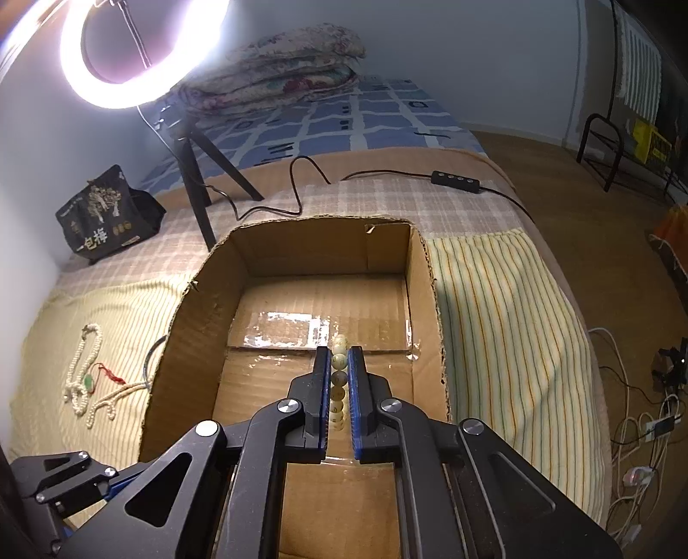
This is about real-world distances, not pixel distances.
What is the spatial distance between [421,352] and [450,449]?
4.18 inches

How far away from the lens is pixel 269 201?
0.36 m

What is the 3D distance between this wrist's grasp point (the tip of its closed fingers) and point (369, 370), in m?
0.07

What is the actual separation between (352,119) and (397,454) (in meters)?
0.73

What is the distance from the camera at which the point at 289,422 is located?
7.0cm

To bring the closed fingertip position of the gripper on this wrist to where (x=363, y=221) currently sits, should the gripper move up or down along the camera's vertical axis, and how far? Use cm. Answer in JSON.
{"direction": "up", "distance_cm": 8.6}

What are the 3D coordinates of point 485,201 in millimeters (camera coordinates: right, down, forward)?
(191, -110, 295)

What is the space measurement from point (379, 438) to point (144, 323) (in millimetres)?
307

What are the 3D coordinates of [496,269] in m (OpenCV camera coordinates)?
(0.151, -0.015, 0.220)

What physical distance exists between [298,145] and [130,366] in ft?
1.72

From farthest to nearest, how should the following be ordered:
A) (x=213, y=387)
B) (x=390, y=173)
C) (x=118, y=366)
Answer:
(x=390, y=173)
(x=118, y=366)
(x=213, y=387)

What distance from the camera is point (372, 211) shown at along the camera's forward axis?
0.31 m

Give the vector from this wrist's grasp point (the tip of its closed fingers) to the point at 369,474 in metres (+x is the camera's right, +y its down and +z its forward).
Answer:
(0.019, 0.086, 0.011)

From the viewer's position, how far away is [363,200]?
32.6 centimetres

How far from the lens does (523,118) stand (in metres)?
1.09

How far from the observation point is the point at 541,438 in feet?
0.42

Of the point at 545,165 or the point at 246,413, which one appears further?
the point at 545,165

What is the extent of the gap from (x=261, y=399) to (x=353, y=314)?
100 mm

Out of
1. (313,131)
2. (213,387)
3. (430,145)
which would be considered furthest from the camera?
(313,131)

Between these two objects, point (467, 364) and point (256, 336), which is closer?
point (467, 364)

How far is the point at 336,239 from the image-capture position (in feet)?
0.71

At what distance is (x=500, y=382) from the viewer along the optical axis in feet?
0.53

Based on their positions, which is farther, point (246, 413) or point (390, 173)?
point (390, 173)

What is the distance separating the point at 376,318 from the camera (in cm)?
21.1

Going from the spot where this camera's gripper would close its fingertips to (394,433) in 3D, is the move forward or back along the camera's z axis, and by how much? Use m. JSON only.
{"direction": "back", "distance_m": 0.061}

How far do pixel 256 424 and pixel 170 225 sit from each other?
43.4 centimetres

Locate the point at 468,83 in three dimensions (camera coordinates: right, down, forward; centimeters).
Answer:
(73.5, -114.2, 102.6)
